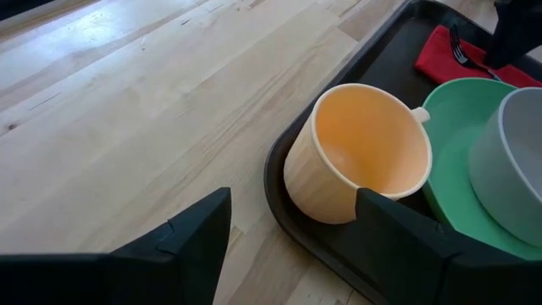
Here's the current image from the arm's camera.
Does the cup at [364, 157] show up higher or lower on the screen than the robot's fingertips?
Higher.
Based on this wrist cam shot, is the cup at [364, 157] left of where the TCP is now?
nope
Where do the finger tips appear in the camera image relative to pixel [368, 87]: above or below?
Below.
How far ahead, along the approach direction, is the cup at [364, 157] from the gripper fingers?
Approx. 0.125 m.
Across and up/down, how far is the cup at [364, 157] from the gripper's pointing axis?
Right by 0.068 m, down by 0.027 m.
